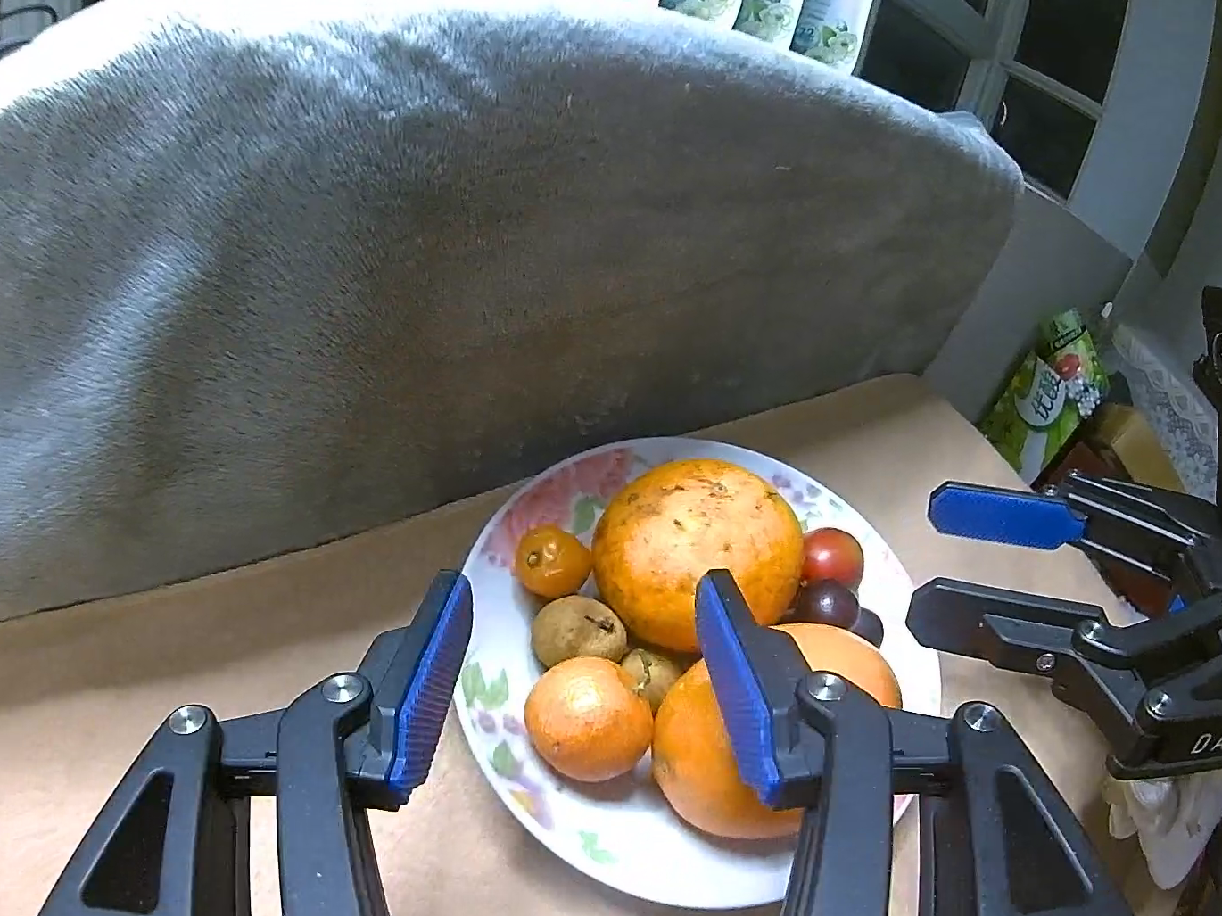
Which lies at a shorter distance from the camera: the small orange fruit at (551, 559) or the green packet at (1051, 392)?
That would be the small orange fruit.
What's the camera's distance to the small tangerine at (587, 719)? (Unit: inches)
Approximately 5.1 in.
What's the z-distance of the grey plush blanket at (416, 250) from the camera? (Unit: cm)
Close to 12.5 cm.
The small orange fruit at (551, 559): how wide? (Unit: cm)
2.5 cm or so.
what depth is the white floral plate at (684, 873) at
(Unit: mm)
Around 116 mm.
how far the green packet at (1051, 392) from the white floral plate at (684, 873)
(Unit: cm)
Straight line: 71.5 cm.
